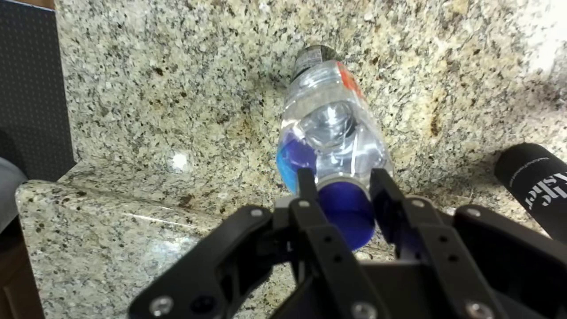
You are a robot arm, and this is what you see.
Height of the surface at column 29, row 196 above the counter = 114mm
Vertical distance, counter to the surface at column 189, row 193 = 43mm
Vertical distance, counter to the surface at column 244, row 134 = 0mm
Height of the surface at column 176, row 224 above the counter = 114mm
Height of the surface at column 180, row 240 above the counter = 117mm
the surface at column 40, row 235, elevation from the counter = 116mm
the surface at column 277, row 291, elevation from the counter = 116mm
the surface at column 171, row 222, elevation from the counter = 113mm
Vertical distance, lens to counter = 420mm
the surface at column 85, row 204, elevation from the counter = 112mm
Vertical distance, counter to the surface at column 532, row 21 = 0mm
